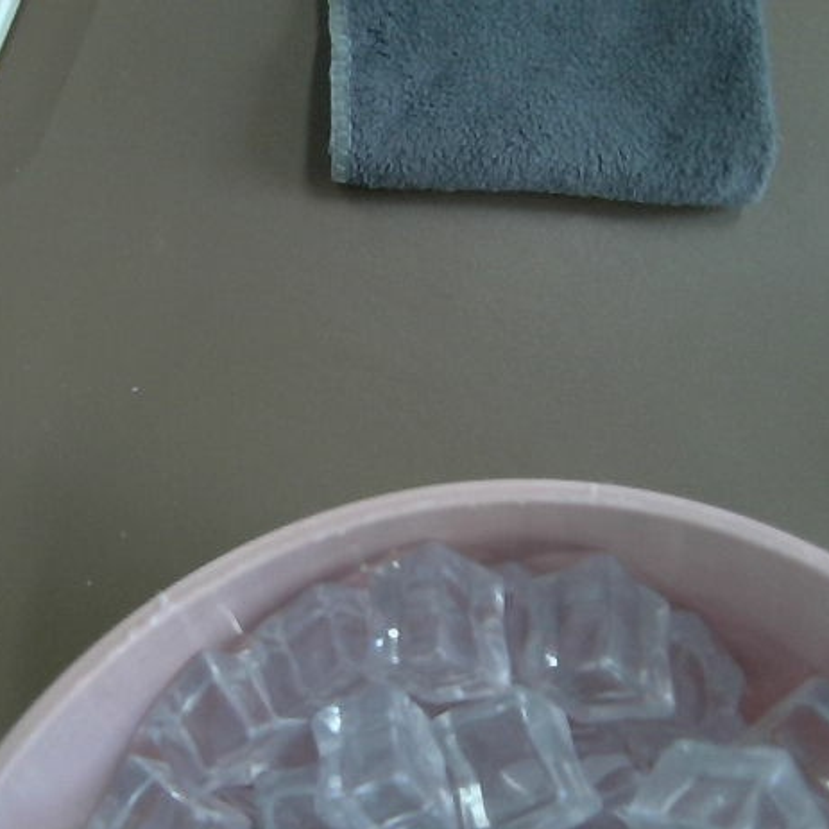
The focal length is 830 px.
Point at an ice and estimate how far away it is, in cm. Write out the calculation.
Location: (384, 788)
Endpoints: (319, 787), (440, 757)
Apparent size = √((440 - 319)² + (787 - 757)²) = 125 px
Actual size ≈ 2.3 cm
Distance = focal length · actual size / apparent size = 830 · 2.3 / 125 = 15.3 cm
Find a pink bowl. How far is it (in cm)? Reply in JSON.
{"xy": [790, 607], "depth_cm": 14.4}
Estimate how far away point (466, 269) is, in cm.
23.7
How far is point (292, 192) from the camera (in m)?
0.24
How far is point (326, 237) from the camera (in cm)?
23.8
